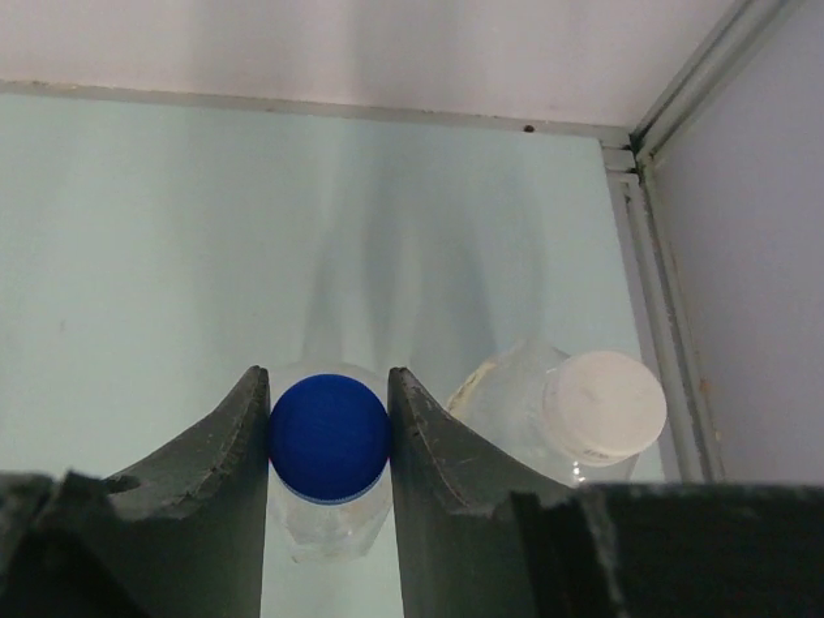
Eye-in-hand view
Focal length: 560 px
- object width the white cap at (603, 416): 4.2 cm.
- distance the blue cap at (330, 423) to the white cap at (603, 416): 12.0 cm.
